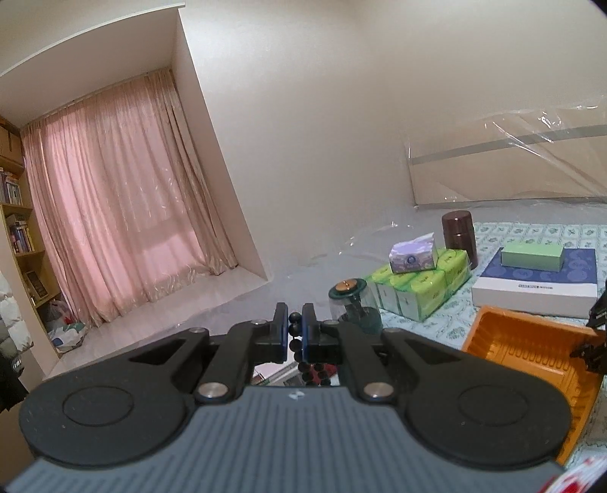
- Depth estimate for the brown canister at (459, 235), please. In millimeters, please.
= 802
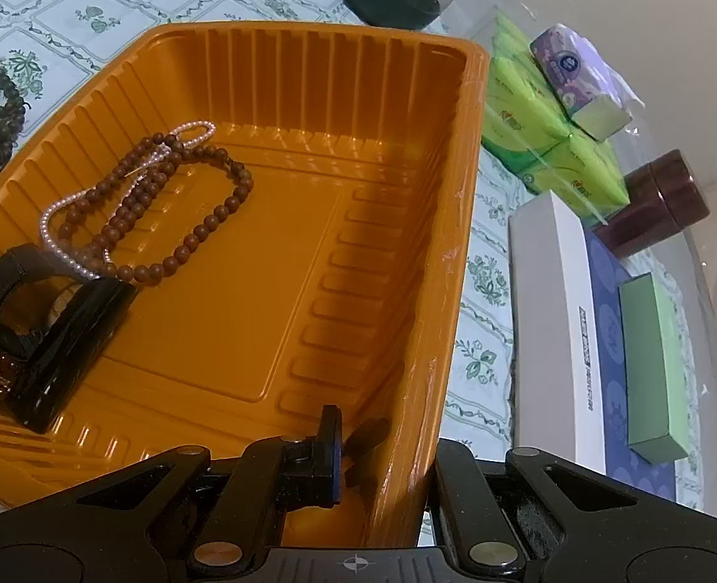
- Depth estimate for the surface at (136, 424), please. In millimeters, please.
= 166
